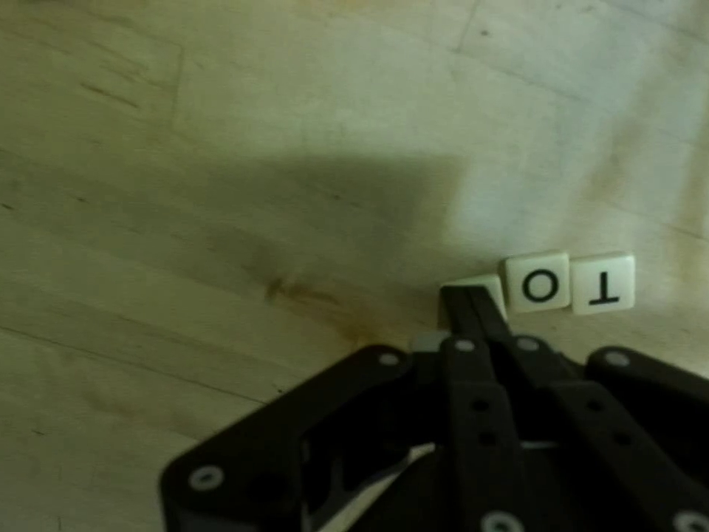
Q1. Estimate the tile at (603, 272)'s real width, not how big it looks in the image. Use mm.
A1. 19

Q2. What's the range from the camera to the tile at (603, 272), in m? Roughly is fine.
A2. 0.17

